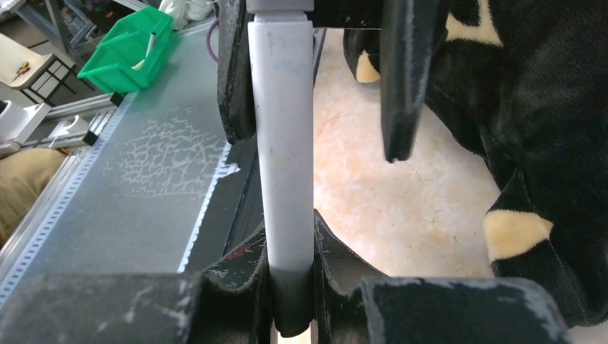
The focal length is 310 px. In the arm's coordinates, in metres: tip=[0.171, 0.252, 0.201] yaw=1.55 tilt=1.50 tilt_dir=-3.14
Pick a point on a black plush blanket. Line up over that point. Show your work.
Black plush blanket: pixel (518, 89)
Going straight down, the gripper lands at: (368, 306)
Gap right in the picture ≈ 0.148 m
Gap up in the picture ≈ 0.111 m
Picture right, in the arm's axes = (cos(yaw), sin(yaw)) = (cos(1.55), sin(1.55)) = (0.021, 1.000)
Picture up, in the arm's axes = (-sin(yaw), cos(yaw)) = (-1.000, 0.021)
Move = gap right * picture right + gap up * picture up = 0.148 * (0.021, 1.000) + 0.111 * (-1.000, 0.021) = (-0.108, 0.150) m
New position = tip + move = (0.171, 0.252) + (-0.108, 0.150) = (0.063, 0.402) m
Distance to move = sqrt((-0.108)^2 + 0.150^2) = 0.185 m
Lined up already (within 0.02 m)? 0.185 >= 0.02, so no
